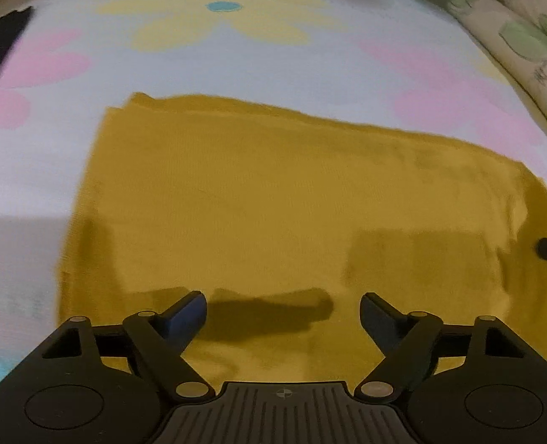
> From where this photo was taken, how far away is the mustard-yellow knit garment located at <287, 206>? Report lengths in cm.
The mustard-yellow knit garment located at <287, 206> has a depth from the camera of 18.9 cm.
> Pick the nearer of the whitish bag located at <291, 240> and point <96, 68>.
There isn't a whitish bag in this view.
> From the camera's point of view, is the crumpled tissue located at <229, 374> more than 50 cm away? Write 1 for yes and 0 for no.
I can't find the crumpled tissue in this picture.
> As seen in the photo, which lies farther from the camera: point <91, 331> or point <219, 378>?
For point <91, 331> versus point <219, 378>, the deeper object is point <219, 378>.
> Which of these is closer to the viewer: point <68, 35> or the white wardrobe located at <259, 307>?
I don't see any white wardrobe in this image.
